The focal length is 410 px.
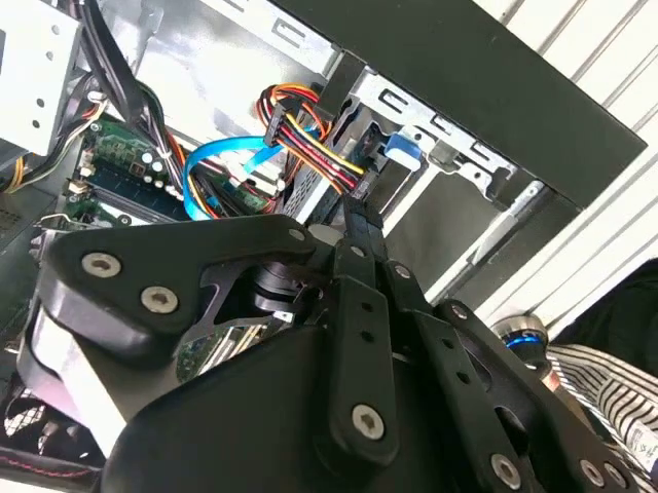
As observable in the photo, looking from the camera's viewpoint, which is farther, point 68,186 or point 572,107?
point 68,186

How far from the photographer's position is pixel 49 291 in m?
0.066

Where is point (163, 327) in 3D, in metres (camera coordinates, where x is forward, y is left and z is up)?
(0.067, 0.027, -0.014)

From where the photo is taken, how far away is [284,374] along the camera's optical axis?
0.073 meters

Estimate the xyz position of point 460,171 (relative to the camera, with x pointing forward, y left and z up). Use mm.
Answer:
(190, -62, 34)

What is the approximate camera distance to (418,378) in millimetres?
89

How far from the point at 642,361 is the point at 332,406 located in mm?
799

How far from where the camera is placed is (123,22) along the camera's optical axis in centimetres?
23.6

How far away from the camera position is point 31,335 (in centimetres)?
7.2

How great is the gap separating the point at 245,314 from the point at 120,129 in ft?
0.901

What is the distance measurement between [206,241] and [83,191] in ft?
0.965

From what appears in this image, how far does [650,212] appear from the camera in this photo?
0.397 metres

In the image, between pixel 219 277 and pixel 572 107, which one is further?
pixel 572 107

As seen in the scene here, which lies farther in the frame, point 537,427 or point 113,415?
point 537,427

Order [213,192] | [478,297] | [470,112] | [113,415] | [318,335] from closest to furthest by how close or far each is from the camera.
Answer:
[113,415], [318,335], [470,112], [478,297], [213,192]

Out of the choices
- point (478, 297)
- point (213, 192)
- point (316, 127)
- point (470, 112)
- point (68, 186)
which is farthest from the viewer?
point (68, 186)

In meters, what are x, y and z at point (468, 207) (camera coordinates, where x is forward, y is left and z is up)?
(0.252, -0.087, 0.023)

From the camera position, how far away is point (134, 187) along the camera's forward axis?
0.326m

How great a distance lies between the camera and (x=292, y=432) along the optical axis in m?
0.064

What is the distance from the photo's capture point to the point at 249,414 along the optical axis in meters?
0.063

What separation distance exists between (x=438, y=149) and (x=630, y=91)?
260 mm

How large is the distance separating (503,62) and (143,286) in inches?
5.67

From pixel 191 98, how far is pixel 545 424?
320 millimetres
